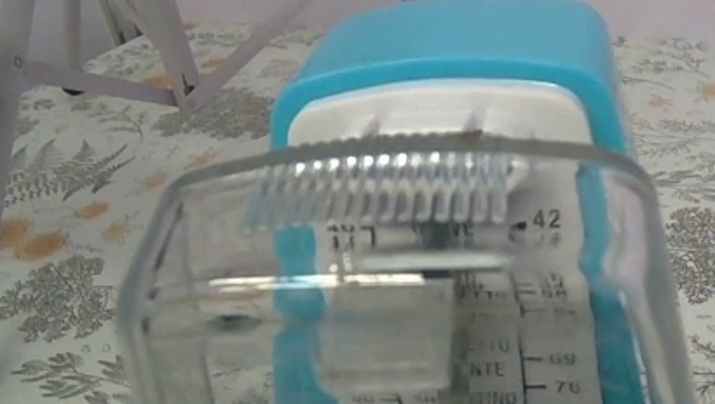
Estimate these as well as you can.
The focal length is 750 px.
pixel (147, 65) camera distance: 29 in
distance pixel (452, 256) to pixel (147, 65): 28 in
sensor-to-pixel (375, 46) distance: 3 in
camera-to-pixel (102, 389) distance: 14 in
